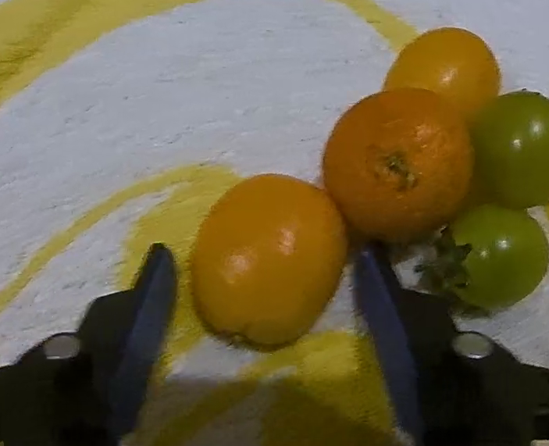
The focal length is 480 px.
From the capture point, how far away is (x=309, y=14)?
0.179 m

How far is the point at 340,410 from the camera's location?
11.3 centimetres

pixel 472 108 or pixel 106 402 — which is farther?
pixel 472 108

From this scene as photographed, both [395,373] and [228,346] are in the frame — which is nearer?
[395,373]

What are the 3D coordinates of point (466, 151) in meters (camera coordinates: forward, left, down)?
(0.109, -0.046, -0.016)

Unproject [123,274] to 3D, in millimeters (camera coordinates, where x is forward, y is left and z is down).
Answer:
(134, 43, 16)

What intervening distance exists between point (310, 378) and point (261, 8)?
0.143 meters

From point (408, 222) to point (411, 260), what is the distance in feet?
0.079

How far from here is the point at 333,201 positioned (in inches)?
4.51

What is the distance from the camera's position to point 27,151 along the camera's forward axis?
6.06 inches

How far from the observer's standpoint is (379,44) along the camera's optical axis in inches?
6.70

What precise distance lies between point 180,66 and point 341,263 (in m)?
0.102

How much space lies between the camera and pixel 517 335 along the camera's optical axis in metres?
0.118

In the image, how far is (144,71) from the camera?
17.0 cm

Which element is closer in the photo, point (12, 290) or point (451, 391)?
point (451, 391)

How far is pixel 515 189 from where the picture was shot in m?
0.109

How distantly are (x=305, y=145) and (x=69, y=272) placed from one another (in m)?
0.083

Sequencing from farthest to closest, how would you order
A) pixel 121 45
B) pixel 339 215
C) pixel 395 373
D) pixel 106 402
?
pixel 121 45, pixel 339 215, pixel 395 373, pixel 106 402

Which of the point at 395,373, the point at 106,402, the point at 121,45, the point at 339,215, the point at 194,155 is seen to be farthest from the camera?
the point at 121,45

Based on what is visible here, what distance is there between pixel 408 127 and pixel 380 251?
3.1cm

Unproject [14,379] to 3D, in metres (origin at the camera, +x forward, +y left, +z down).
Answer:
(0.074, 0.045, 0.030)

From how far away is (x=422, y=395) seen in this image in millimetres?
74
